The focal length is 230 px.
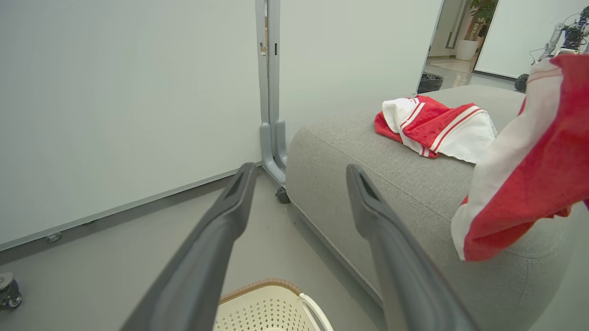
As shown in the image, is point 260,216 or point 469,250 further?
point 260,216

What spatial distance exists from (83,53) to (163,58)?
0.530ft

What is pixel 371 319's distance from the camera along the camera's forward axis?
49.8cm

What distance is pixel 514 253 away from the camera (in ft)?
0.90

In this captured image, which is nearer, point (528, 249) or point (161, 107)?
point (528, 249)

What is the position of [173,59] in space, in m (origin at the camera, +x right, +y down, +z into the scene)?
(-0.316, -0.262, 0.581)

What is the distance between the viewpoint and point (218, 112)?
71.3 centimetres

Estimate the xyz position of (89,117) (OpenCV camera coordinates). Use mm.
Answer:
(-500, -101, 529)

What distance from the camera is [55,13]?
41.8 cm

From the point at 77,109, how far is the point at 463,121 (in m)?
0.83

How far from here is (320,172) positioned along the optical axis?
50.5cm

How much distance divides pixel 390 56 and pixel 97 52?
1103 millimetres

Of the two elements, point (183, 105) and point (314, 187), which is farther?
point (183, 105)

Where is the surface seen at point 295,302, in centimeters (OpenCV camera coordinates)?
(0.2, 26.1, 40.3)

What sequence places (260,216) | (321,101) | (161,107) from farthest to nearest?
(321,101) → (260,216) → (161,107)

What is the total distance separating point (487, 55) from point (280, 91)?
376.4 cm

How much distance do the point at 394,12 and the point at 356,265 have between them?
1.02 metres

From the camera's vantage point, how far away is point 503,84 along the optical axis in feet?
8.99

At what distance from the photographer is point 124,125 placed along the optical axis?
581 mm

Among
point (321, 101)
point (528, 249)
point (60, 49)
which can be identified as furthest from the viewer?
point (321, 101)

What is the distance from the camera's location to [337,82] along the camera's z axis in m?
0.95

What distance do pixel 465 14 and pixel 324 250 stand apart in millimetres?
4800

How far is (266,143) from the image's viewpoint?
85.7cm
